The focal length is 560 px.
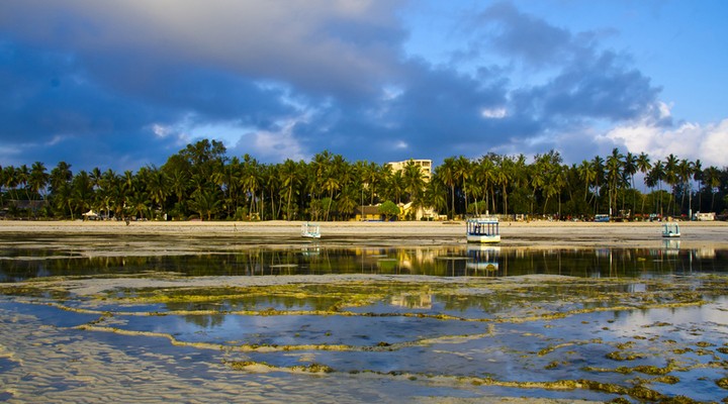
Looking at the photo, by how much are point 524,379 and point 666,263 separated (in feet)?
95.5

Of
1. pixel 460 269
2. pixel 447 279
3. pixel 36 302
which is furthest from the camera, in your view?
pixel 460 269

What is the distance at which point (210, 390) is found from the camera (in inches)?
377

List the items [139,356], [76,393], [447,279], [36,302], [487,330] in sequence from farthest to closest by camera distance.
[447,279] → [36,302] → [487,330] → [139,356] → [76,393]

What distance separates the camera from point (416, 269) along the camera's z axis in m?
30.4

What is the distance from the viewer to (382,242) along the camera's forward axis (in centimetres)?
5697

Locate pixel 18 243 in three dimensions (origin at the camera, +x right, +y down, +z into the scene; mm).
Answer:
(-33142, 4027, 54219)

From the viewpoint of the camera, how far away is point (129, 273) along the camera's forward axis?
27828 mm

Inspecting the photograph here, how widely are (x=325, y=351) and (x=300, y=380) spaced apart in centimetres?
208

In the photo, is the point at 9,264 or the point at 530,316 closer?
the point at 530,316

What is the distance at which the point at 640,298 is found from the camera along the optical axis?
19.9 metres

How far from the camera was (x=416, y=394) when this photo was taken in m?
9.49

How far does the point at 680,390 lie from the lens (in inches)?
383

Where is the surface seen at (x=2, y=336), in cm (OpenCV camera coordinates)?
(-856, 320, 1338)

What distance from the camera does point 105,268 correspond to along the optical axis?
30406 mm

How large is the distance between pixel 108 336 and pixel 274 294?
7.57m

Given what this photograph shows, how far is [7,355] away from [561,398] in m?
10.9

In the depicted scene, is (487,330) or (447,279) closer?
(487,330)

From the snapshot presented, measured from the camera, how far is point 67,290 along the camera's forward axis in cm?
2141

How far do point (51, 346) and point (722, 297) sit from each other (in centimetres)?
2119

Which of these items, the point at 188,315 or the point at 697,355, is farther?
the point at 188,315

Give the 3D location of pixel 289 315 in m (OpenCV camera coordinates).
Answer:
(-2.15, 3.30, 16.38)

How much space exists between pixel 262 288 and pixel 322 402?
13.6m
